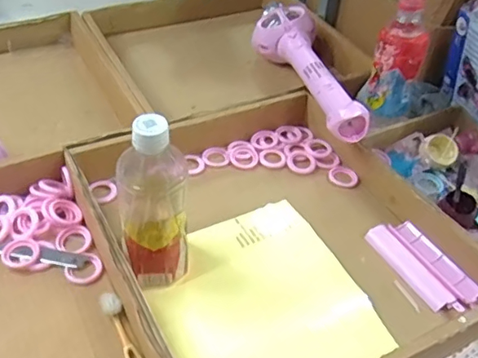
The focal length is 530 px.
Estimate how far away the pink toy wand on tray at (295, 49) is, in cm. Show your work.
Endpoints: (262, 13), (368, 129)
Physical span ≈ 23.4 cm
Span in pixels = √((368 - 262)² + (129 - 13)²) = 157 px
Distance = focal length × physical span / span in pixels = 530 × 23.4 / 157 = 79.0 cm
